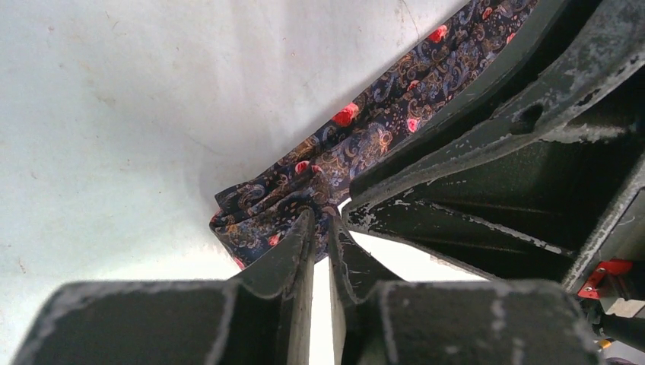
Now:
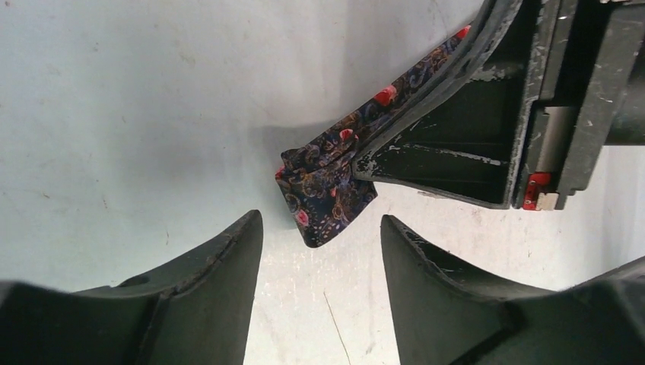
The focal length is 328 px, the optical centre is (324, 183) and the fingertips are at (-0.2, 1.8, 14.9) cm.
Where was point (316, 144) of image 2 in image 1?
[260, 183]
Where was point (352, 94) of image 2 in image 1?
[307, 116]
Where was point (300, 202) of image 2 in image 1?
[232, 251]
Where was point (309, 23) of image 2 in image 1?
[250, 42]
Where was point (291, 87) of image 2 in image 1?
[235, 115]
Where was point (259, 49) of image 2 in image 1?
[193, 78]
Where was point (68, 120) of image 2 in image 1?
out of view
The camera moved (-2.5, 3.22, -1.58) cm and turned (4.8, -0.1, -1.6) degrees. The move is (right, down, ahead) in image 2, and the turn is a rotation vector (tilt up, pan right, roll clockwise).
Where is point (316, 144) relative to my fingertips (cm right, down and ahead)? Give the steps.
Same point in image 1: (260, 183)
Lens distortion: small
Corrected for the turn = (260, 183) rotated by (-4.8, 0.1, 1.6) degrees = (260, 209)
Shift in y = 209 - 144 = 65 px
Pixels from centre = 209 - 183 = 26 px
Depth = (focal length × move down - pixels from centre × move ahead) / shift = (328 × 3.22 - 26 × (-1.58)) / 65 = (1056.16 - (-41.08)) / 65 = 1097.24 / 65 = 16.9 cm
Right of the camera = (x - centre x) × depth / focal length = (316 - 324) × 16.9 / 328 = -0.4 cm
Down from the camera = (y - centre y) × depth / focal length = (144 - 183) × 16.9 / 328 = -2.0 cm
Offset = (right, down, depth) - fingertips = (-0.4, -2.0, 16.9) - (-0.2, 1.8, 14.9) = (-0.2, -3.8, 2.0) cm
Between the fingers? no
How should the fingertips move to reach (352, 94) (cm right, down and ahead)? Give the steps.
Same point in image 1: (307, 116)
Lens distortion: small
Corrected for the turn = (307, 116) rotated by (-4.8, 0.1, 1.6) degrees = (309, 144)
Shift in y = 144 - 94 = 50 px
Pixels from centre = 144 - 183 = -39 px
Depth = (focal length × move down - pixels from centre × move ahead) / shift = (328 × 3.22 - (-39) × (-1.58)) / 50 = (1056.16 - 61.62) / 50 = 994.54 / 50 = 19.9 cm
Right of the camera = (x - centre x) × depth / focal length = (352 - 324) × 19.9 / 328 = 1.7 cm
Down from the camera = (y - centre y) × depth / focal length = (94 - 183) × 19.9 / 328 = -5.4 cm
Offset = (right, down, depth) - fingertips = (1.7, -5.4, 19.9) - (-0.2, 1.8, 14.9) = (1.9, -7.2, 5.0) cm
Between the fingers? no
